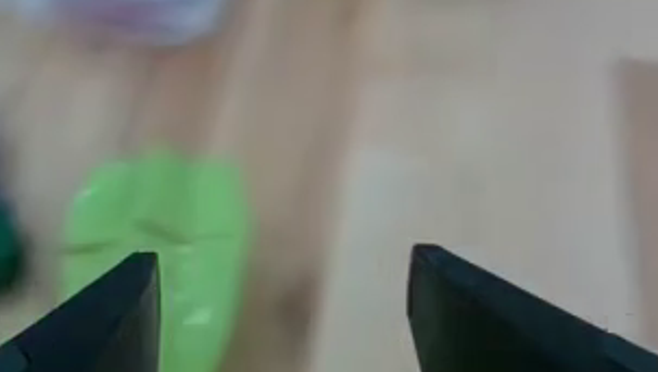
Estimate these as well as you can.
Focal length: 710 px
extra camera distance pixel (459, 16) compared to pixel (600, 370) (centimeters): 20.9
pixel (383, 77) range from camera (centimeters): 26.1
distant one of pixel (170, 312), pixel (207, 98): pixel (207, 98)
pixel (476, 53) distance from viewpoint (centimeters): 27.0
measured depth of pixel (622, 25) (centimeters): 28.3
distance pixel (383, 77) to pixel (170, 312) (centimeters): 13.1
dist pixel (600, 370) to pixel (476, 53) (centimeters): 21.1
